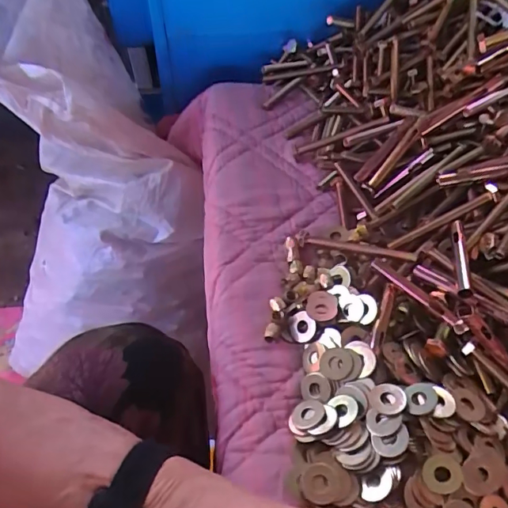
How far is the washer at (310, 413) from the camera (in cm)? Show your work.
Opposite edges: (290, 415), (325, 415)
Actual span ~ 2.5 cm
Span in the image = 325 - 290 = 35 px
Focal length ~ 480 px
Depth = focal length * actual span / span in the image = 480 * 2.5 / 35 = 34.3 cm
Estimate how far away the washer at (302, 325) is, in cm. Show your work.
Opposite edges: (302, 310), (302, 343)
Actual span ~ 2.7 cm
Span in the image = 343 - 310 = 33 px
Depth = focal length * actual span / span in the image = 480 * 2.7 / 33 = 39.3 cm
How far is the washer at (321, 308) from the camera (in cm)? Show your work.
Opposite edges: (305, 306), (338, 306)
Actual span ~ 2.7 cm
Span in the image = 338 - 305 = 33 px
Depth = focal length * actual span / span in the image = 480 * 2.7 / 33 = 39.3 cm
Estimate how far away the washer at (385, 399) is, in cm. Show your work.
Opposite edges: (368, 399), (406, 399)
Actual span ~ 2.7 cm
Span in the image = 406 - 368 = 38 px
Depth = focal length * actual span / span in the image = 480 * 2.7 / 38 = 34.1 cm
